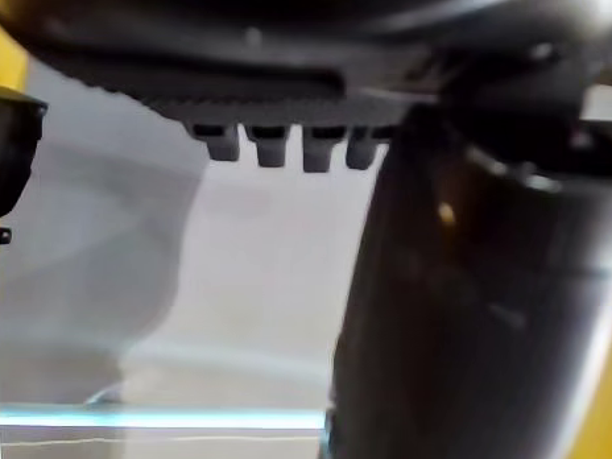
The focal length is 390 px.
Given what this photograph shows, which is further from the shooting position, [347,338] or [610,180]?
[347,338]

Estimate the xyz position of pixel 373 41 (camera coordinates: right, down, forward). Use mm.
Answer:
(8, -22, 47)

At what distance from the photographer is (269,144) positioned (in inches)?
5.08

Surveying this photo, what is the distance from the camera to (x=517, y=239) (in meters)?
0.046

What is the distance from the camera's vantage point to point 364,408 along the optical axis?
65 millimetres

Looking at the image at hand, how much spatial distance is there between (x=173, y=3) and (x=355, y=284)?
0.154 ft

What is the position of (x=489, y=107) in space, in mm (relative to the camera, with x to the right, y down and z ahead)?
(24, -16, 52)

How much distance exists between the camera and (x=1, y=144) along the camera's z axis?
342 mm

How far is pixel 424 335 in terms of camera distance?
5.4 centimetres

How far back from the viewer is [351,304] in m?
0.067

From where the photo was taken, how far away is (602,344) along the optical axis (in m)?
0.049

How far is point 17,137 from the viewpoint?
1.160 feet

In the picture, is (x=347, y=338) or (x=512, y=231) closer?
(x=512, y=231)

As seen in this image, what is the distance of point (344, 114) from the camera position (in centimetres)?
6.5

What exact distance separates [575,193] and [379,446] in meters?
0.046

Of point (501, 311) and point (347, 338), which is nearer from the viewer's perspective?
point (501, 311)

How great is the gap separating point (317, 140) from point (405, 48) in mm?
79

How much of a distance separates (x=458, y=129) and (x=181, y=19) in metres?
0.035

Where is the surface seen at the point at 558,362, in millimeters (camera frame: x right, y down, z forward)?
(29, 15, 49)

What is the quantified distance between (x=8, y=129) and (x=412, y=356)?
414 mm
